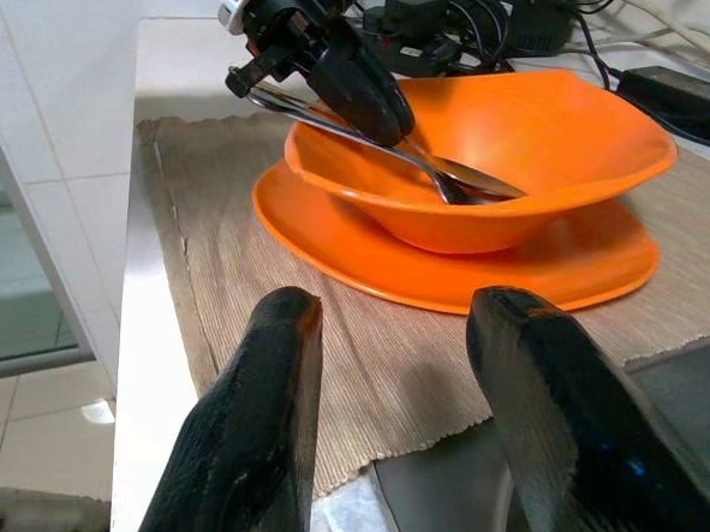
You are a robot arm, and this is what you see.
Operator: distance from camera to the orange plate at x=578, y=276?
[a] 38.0 centimetres [b] 25.2 centimetres
Robot: b
Operator: Of the spot at x=72, y=354 and the spot at x=628, y=330, which is a longer way from the camera?
[a] the spot at x=72, y=354 [b] the spot at x=628, y=330
Robot: a
Operator: Tell me the distance between the spot at x=448, y=347 and the orange plate at x=578, y=276.
[a] 9.4 centimetres [b] 18.1 centimetres
Robot: a
Operator: How far does the camera sit from the spot at x=353, y=269?
[a] 58.8 centimetres [b] 37.8 centimetres [c] 24.3 centimetres [d] 91.6 centimetres
Robot: c
